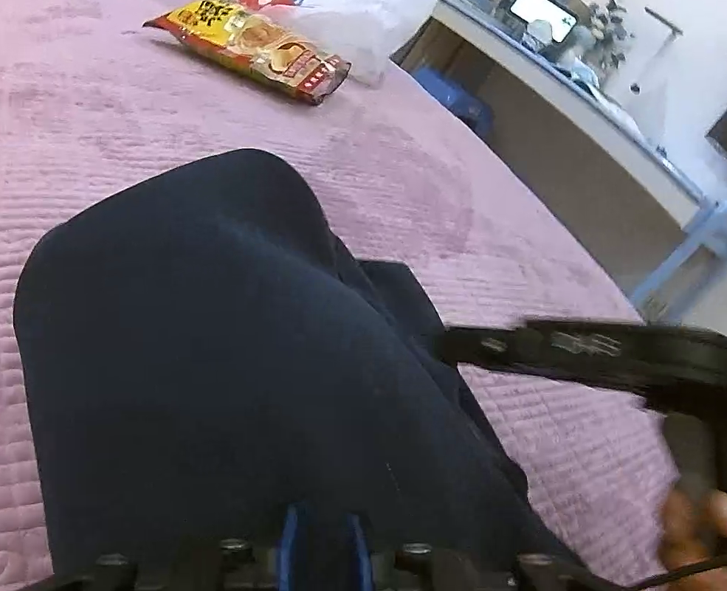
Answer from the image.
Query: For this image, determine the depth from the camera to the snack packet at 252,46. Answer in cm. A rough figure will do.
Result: 62
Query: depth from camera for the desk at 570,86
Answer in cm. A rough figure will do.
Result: 142
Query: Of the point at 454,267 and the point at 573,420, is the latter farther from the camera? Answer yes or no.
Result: No.
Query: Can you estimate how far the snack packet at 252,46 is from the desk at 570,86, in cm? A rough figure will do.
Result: 112
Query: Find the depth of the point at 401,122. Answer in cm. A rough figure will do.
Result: 81
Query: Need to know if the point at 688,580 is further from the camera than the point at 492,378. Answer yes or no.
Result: No.
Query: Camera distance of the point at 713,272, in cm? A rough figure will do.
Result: 154
